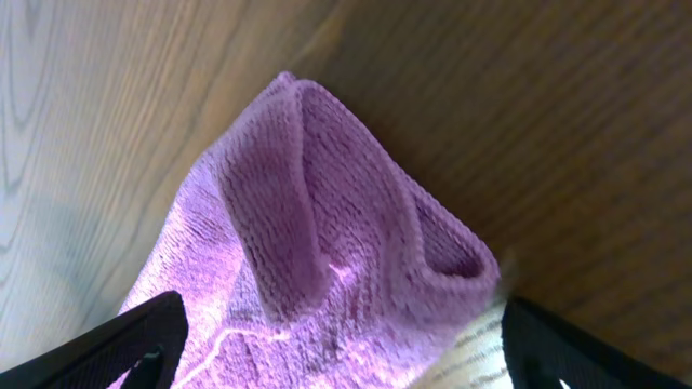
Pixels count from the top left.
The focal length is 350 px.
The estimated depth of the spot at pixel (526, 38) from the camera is 8.3 cm.
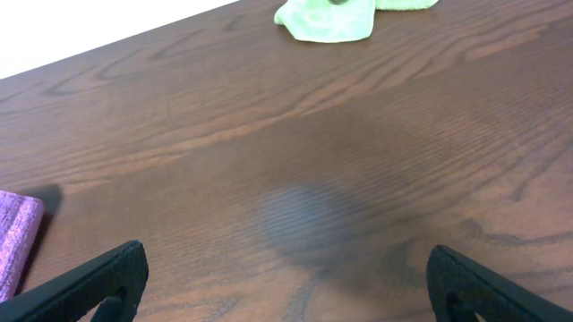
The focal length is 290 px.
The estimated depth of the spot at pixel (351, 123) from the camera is 34.1 cm.
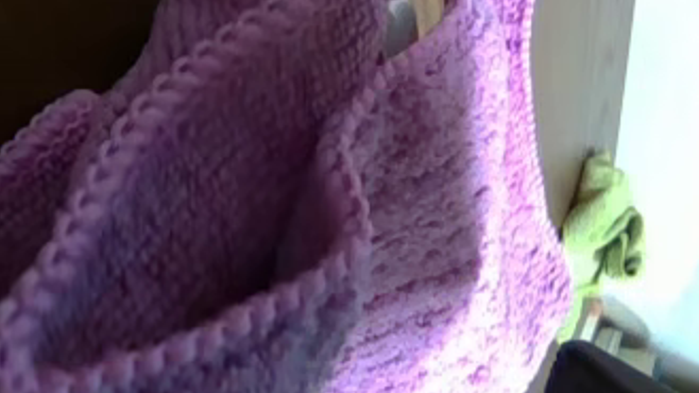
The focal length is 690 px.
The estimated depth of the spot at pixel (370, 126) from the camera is 8.3 cm.
